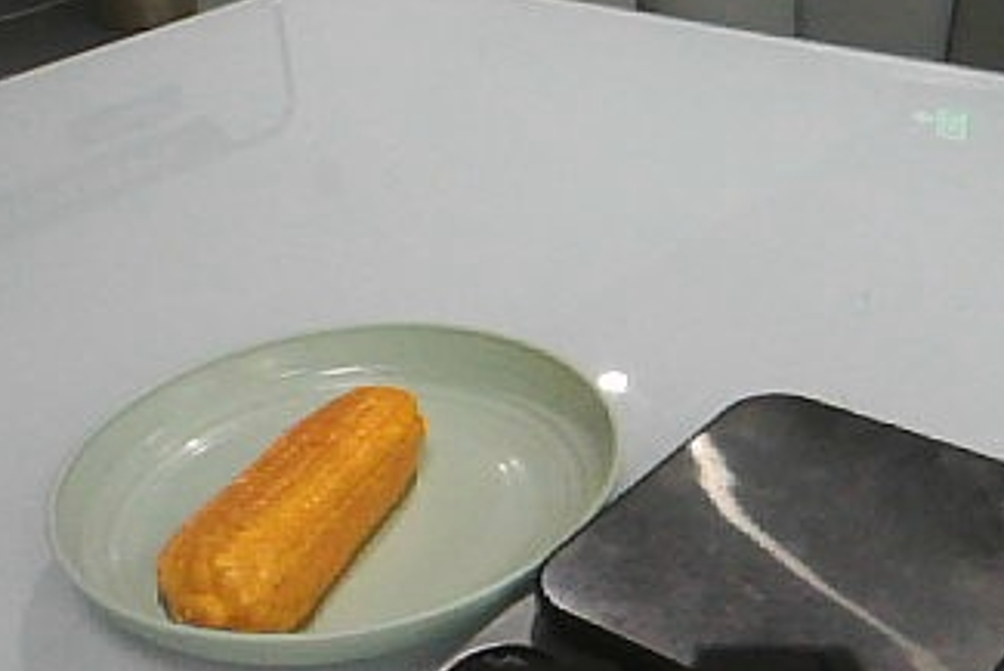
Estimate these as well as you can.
The corn is approximately 0.045 m in width.
In this image, the depth of the corn is roughly 0.464 m.
Relative to the camera, the plate sits at a depth of 0.569 m.
